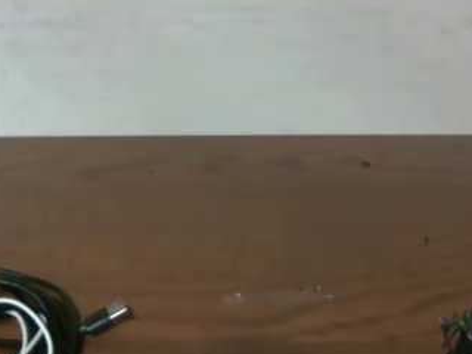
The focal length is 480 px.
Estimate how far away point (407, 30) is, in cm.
54.3
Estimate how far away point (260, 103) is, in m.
0.588
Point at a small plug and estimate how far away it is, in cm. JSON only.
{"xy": [108, 316], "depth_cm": 32.8}
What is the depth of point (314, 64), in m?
0.563
